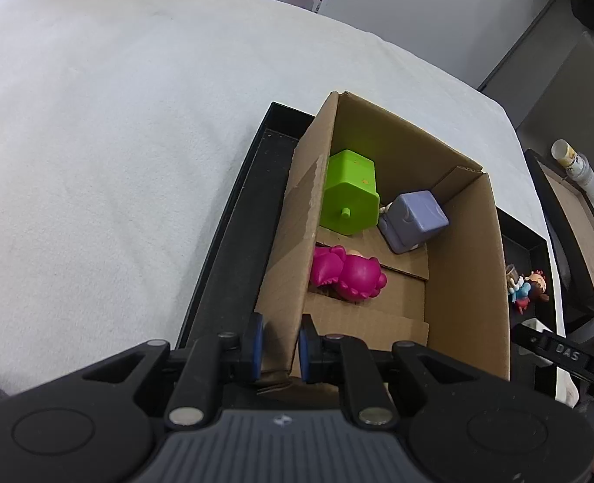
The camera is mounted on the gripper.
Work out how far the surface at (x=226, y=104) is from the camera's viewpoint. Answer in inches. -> ~11.7 in.
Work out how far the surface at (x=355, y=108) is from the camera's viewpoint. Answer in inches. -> ~8.3 in.
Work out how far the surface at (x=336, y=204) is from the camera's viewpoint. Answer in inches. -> ~8.9 in.
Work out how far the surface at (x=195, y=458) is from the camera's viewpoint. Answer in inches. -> ~1.8 in.
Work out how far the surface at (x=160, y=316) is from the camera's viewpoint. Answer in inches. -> ~7.2 in.
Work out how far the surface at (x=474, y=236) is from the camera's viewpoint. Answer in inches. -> ~8.7 in.
